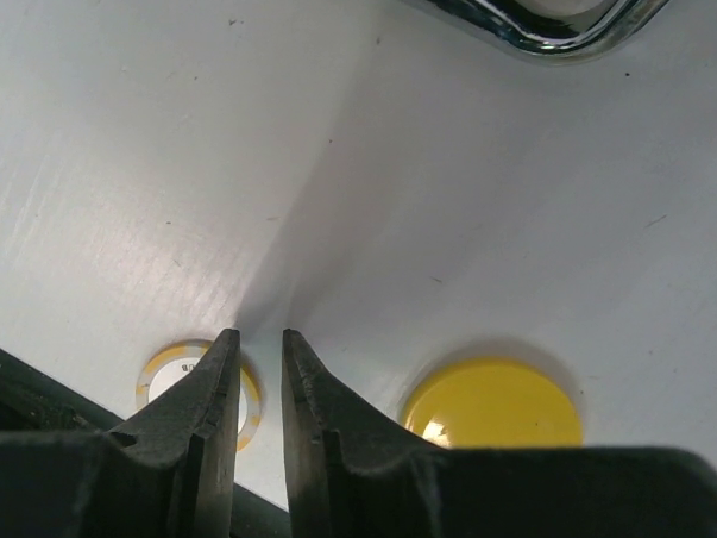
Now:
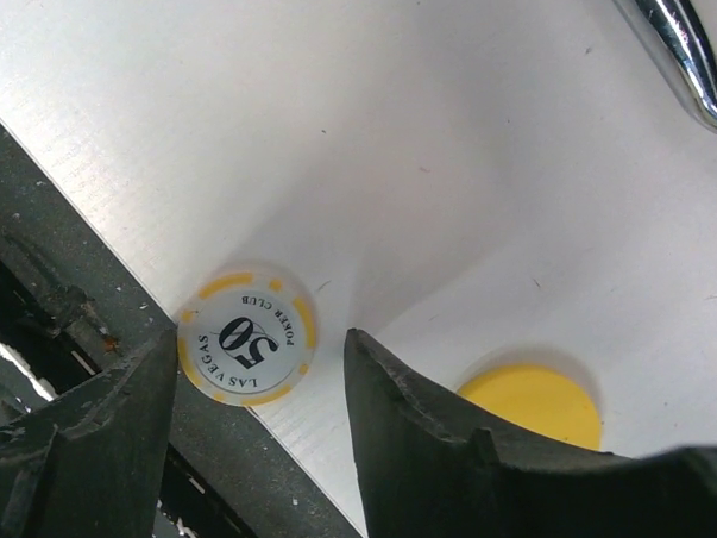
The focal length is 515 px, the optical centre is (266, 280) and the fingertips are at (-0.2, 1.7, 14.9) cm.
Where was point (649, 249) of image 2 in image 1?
[548, 201]
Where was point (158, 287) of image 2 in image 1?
[101, 386]
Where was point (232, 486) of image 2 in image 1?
[259, 534]
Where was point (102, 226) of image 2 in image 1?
[39, 364]
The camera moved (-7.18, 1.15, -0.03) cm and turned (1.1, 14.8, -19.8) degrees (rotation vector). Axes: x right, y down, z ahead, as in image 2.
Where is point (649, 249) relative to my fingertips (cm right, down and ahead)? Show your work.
Match in image 1: (548, 201)
Lens distortion: small
Corrected for the turn = (548, 201) rotated by (-1.1, -14.8, 19.8) degrees = (403, 287)
Shift in x = 403 − 649 = -246 px
Pixels from centre = 403 − 266 = 137 px
Depth = (focal length × move right − pixels from centre × move ahead) ÷ shift = (515 × (-7.18) − 137 × (-0.03)) ÷ (-246) = (-3697.7 − (-4.11)) ÷ (-246) = -3693.59 ÷ (-246) = 15.0 cm
Right of the camera = (x − centre x) × depth ÷ focal length = (649 − 266) × 15.0 ÷ 515 = 11.2 cm
Down from the camera = (y − centre y) × depth ÷ focal length = (249 − 280) × 15.0 ÷ 515 = -0.9 cm
Offset = (right, down, depth) − fingertips = (11.2, -0.9, 15.0) − (-0.2, 1.7, 14.9) = (11.4, -2.6, 0.1) cm
Is that point where the fingertips would close? no
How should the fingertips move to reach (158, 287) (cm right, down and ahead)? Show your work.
Match in image 1: (101, 386)
Lens distortion: small
Corrected for the turn = (101, 386) rotated by (-1.1, -14.8, 19.8) degrees = (-95, 315)
Shift in x = -95 − 158 = -253 px
Pixels from centre = -95 − 266 = -361 px
Depth = (focal length × move right − pixels from centre × move ahead) ÷ shift = (515 × (-7.18) − (-361) × (-0.03)) ÷ (-253) = (-3697.7 − 10.83) ÷ (-253) = -3708.53 ÷ (-253) = 14.7 cm
Right of the camera = (x − centre x) × depth ÷ focal length = (158 − 266) × 14.7 ÷ 515 = -3.1 cm
Down from the camera = (y − centre y) × depth ÷ focal length = (287 − 280) × 14.7 ÷ 515 = 0.2 cm
Offset = (right, down, depth) − fingertips = (-3.1, 0.2, 14.7) − (-0.2, 1.7, 14.9) = (-2.9, -1.5, -0.2) cm
Is that point where the fingertips would close? maybe
